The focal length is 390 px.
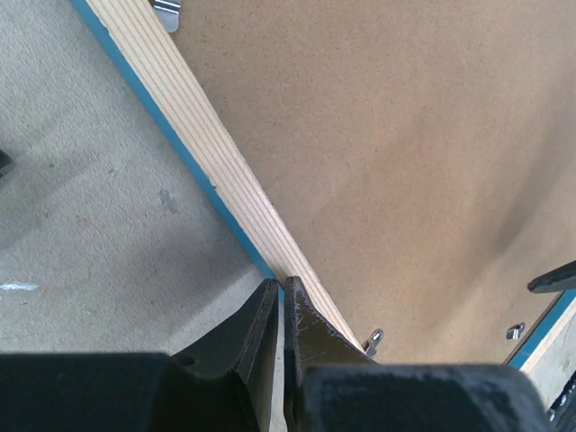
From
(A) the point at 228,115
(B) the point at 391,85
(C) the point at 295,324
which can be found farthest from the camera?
(B) the point at 391,85

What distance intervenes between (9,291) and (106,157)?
0.052m

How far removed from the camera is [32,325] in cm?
12.8

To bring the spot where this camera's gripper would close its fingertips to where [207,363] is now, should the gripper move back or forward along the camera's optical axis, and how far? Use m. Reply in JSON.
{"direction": "back", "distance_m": 0.076}

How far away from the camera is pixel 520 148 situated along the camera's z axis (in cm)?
22.9

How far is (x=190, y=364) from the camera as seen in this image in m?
0.071

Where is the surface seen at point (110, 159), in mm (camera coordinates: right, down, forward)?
(-59, -19, 130)

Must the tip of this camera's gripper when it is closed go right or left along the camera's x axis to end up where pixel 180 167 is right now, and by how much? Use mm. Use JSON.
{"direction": "left", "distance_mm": 37}

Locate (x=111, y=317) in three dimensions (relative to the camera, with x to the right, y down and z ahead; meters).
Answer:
(-0.063, 0.036, 0.140)

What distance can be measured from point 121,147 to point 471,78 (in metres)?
0.171

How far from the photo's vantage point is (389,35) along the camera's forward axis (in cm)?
16.7

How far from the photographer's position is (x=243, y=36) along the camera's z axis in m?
0.138

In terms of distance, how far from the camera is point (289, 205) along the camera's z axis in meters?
0.161

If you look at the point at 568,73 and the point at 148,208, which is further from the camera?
the point at 568,73

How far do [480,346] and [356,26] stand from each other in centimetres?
21.2

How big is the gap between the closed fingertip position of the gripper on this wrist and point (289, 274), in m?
0.006

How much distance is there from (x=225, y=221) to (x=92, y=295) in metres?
0.053

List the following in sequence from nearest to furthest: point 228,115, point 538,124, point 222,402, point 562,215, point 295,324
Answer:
point 222,402
point 295,324
point 228,115
point 538,124
point 562,215

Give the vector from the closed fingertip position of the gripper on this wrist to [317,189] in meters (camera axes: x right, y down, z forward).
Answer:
(0.015, -0.038, 0.018)

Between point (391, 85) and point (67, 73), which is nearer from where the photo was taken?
point (67, 73)

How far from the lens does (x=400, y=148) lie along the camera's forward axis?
0.600ft

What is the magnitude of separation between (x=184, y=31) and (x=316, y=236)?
0.094m

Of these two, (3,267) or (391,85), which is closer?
(3,267)

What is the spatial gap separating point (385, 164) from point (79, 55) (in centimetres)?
12.8

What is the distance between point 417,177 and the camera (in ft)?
0.629

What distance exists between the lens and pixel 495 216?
23.0 centimetres

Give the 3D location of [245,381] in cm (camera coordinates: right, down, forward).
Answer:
(-0.7, 2.6, 6.0)
